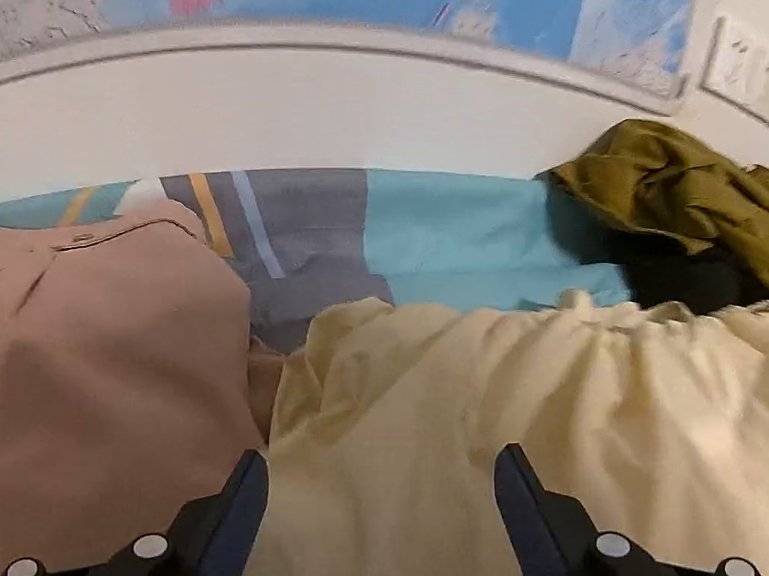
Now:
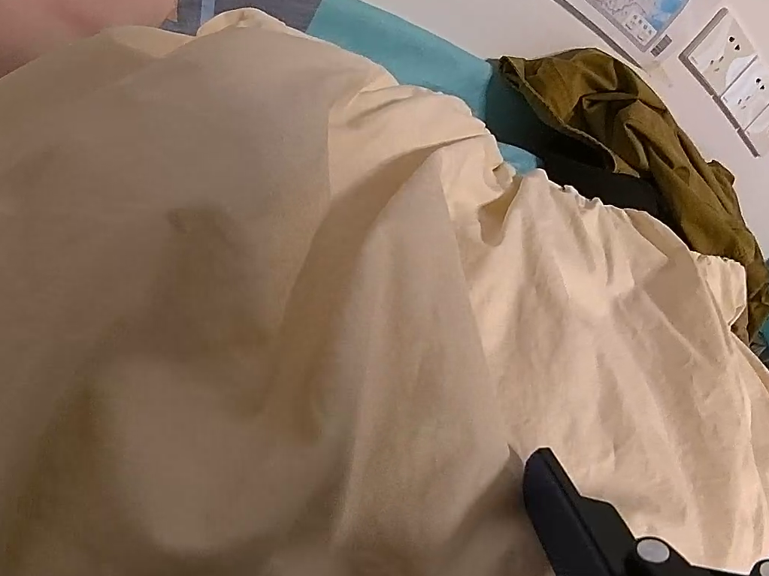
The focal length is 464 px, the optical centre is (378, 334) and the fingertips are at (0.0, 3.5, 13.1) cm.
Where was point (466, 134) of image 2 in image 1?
[584, 349]
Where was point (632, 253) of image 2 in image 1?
[736, 363]
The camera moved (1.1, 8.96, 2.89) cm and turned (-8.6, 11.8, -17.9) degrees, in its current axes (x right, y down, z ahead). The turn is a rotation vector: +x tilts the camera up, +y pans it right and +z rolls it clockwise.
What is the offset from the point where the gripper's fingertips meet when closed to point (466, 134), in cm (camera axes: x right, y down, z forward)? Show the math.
In image 1: (584, 349)
Lens distortion: too large to triangulate
Estimated depth ≈ 18.2 cm
Right of the camera ≈ 3.8 cm
Down from the camera ≈ -8.5 cm
Offset = (right, down, depth) − fingertips = (3.8, -8.5, 18.2) − (0.0, 3.5, 13.1) = (3.8, -12.0, 5.1) cm
Would the fingertips close on that exact spot? no
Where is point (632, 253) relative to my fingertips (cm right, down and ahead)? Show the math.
In image 1: (736, 363)
Lens distortion: too large to triangulate
Estimated depth ≈ 21.1 cm
Right of the camera ≈ 13.2 cm
Down from the camera ≈ -4.2 cm
Offset = (right, down, depth) − fingertips = (13.2, -4.2, 21.1) − (0.0, 3.5, 13.1) = (13.2, -7.7, 8.0) cm
Would the fingertips close on that exact spot? no
